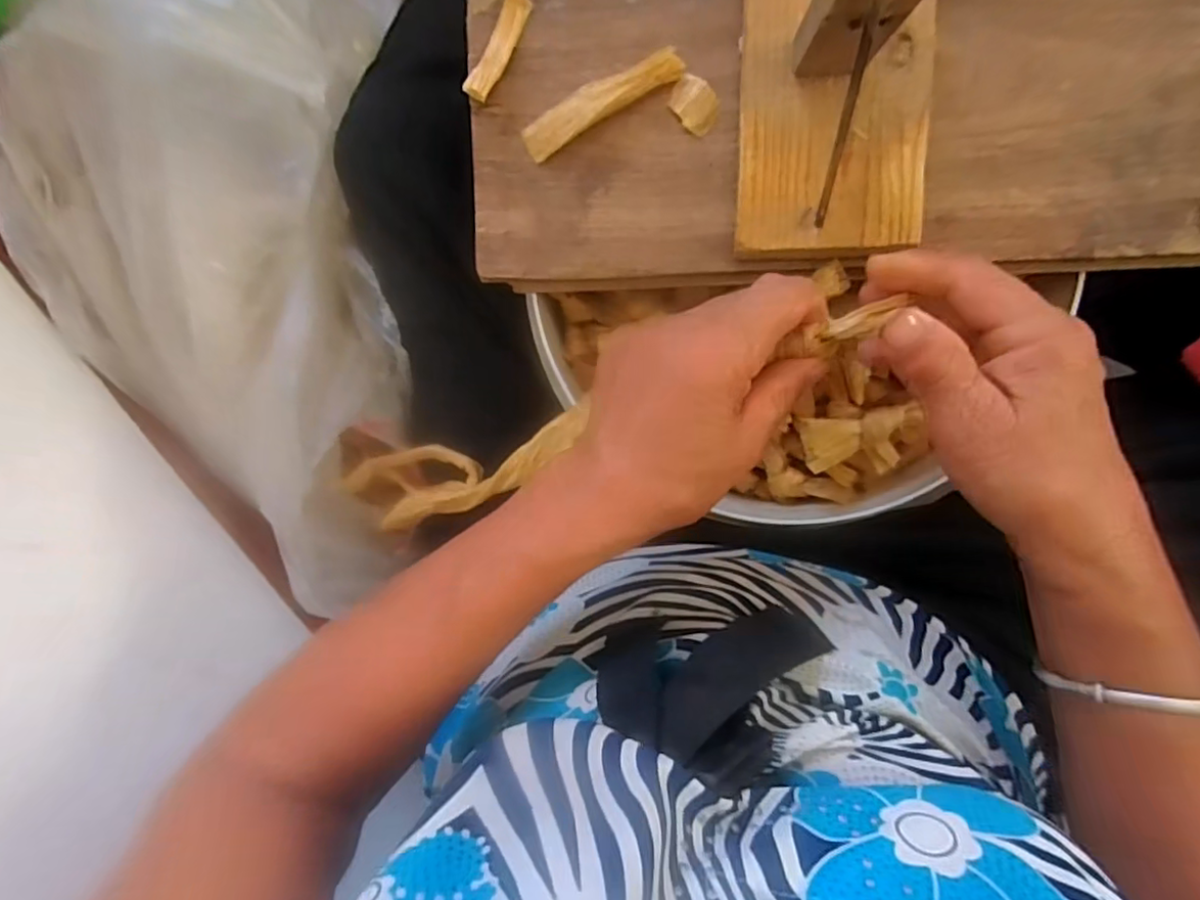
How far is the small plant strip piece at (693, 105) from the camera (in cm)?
32.8
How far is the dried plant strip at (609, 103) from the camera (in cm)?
33.1
